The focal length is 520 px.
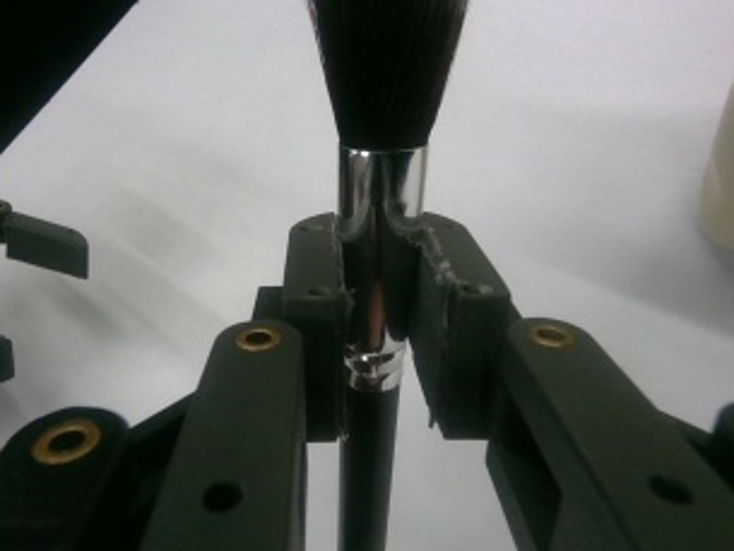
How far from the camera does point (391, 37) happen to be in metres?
0.08

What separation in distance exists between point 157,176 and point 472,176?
0.21m

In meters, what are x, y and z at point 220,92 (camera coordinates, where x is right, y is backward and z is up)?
(-0.105, -0.365, 0.130)

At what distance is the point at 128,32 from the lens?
1.499 ft

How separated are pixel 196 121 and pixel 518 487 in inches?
13.61

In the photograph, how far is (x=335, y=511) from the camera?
205 mm

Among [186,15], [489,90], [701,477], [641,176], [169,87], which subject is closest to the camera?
[701,477]

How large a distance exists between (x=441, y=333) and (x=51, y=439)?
0.06 metres

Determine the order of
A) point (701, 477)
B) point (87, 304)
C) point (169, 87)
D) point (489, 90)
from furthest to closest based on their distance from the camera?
1. point (169, 87)
2. point (87, 304)
3. point (489, 90)
4. point (701, 477)

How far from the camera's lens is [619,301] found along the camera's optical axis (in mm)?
206

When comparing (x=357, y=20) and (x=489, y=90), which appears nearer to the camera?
(x=357, y=20)

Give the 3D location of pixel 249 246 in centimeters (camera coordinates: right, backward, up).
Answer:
(-6.6, -28.7, 1.6)

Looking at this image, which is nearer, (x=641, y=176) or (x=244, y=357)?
(x=244, y=357)

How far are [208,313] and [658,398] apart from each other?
0.21 metres

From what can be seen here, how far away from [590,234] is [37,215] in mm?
371

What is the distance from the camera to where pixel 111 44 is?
1.503 ft

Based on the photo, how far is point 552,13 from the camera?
289 mm

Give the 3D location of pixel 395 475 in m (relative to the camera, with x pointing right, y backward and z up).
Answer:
(0.011, -0.204, -0.078)

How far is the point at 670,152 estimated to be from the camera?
0.743ft

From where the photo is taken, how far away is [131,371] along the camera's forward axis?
275 mm

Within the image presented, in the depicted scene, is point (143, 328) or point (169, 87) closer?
point (143, 328)

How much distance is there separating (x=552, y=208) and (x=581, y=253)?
0.03 meters

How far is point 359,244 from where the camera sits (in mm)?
97
